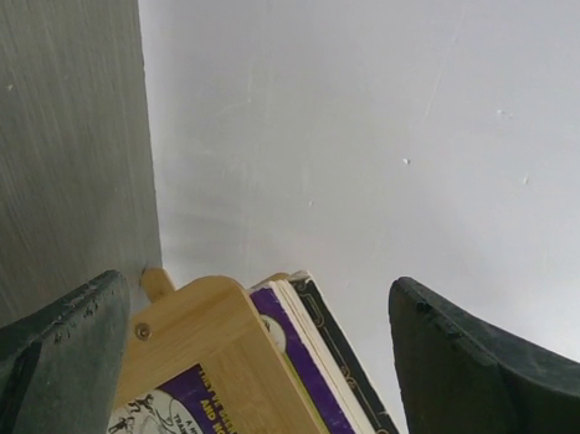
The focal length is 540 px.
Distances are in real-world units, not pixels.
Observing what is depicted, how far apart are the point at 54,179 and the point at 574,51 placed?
37.0 centimetres

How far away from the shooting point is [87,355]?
112mm

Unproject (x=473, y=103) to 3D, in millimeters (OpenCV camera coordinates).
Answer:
(145, -90, 431)

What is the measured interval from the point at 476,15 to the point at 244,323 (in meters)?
0.29

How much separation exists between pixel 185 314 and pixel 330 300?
17.67 inches

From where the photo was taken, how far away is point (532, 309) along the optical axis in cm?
58.6

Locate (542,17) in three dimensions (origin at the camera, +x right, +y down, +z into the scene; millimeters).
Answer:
(173, -137, 375)

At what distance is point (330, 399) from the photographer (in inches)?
8.66

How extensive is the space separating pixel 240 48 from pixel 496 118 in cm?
21.4

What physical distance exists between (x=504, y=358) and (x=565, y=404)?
2.3 cm

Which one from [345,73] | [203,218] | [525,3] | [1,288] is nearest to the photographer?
[1,288]

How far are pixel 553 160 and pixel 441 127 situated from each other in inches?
3.79

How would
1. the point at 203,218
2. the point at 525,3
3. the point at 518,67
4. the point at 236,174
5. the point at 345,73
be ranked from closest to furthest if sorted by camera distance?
the point at 525,3 < the point at 518,67 < the point at 345,73 < the point at 236,174 < the point at 203,218

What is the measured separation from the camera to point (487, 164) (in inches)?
18.45

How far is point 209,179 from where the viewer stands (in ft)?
1.80

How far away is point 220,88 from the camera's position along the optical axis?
470 mm

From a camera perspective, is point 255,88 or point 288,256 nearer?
point 255,88

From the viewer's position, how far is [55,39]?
0.31 meters

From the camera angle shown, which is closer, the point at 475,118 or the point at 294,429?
the point at 294,429

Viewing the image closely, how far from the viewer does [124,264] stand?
51.0 cm

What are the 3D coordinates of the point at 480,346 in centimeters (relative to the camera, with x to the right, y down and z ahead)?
(3.2, 2.2, 9.2)

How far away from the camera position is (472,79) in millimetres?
417

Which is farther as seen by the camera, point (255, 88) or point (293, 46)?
point (255, 88)
